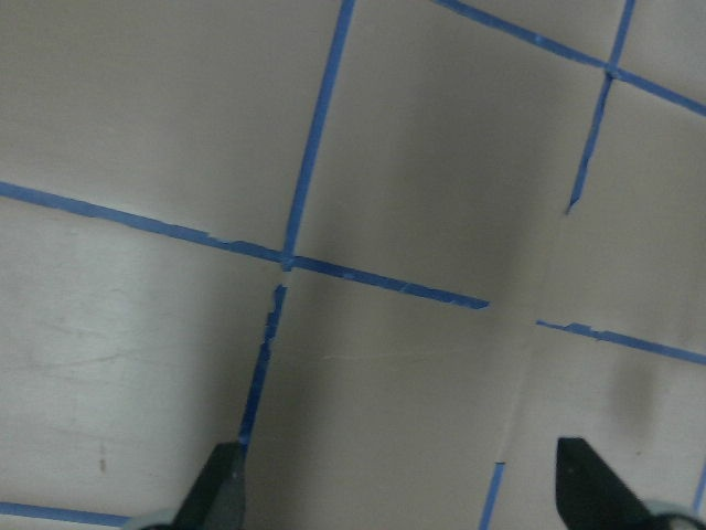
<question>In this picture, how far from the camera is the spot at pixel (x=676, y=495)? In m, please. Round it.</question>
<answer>0.55 m</answer>
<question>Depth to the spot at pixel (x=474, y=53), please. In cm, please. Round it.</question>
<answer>42 cm</answer>
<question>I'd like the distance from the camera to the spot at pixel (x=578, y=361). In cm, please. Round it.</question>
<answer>49 cm</answer>
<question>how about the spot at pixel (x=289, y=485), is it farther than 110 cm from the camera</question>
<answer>no</answer>
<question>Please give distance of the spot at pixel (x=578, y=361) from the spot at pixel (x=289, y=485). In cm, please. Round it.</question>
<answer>29 cm</answer>
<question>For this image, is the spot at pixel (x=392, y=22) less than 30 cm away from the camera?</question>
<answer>no</answer>
